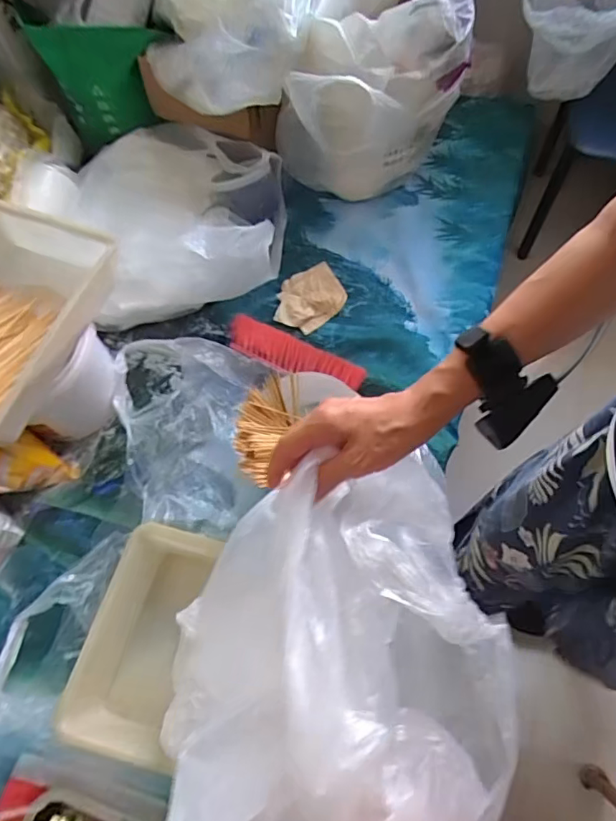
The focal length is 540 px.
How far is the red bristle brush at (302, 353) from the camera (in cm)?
95.2
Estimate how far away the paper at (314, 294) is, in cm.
102.1
